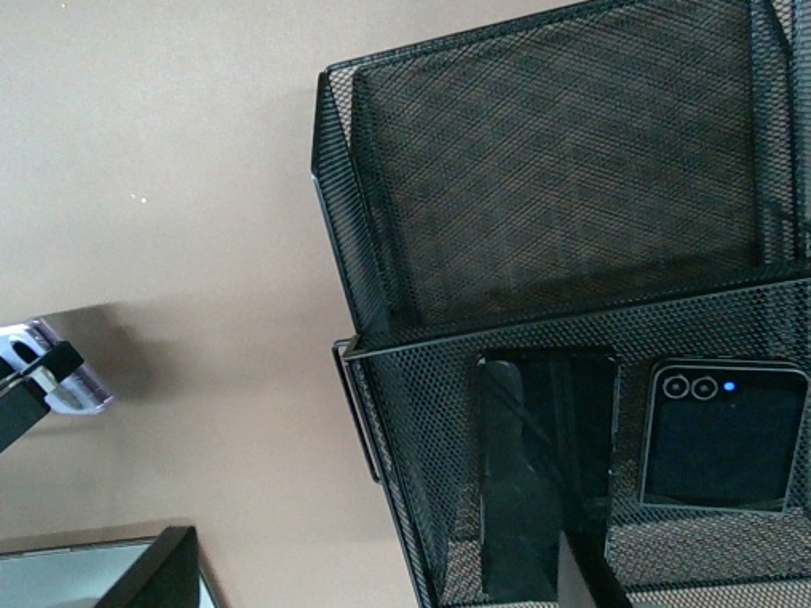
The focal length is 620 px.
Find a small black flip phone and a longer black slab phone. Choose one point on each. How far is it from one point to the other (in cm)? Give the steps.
Small black flip phone: pixel (722, 434), depth ≈ 30.2 cm
Longer black slab phone: pixel (540, 471), depth ≈ 33.0 cm
Difference across the image ≈ 8.8 cm
Depth difference = 33.0 − 30.2 = 2.8 cm
Distance = √(difference across the image² + depth difference²) = √(8.8² + 2.8²) = 9.2 cm
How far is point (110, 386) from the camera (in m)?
0.512
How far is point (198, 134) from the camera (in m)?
0.428
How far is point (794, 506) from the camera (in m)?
0.406
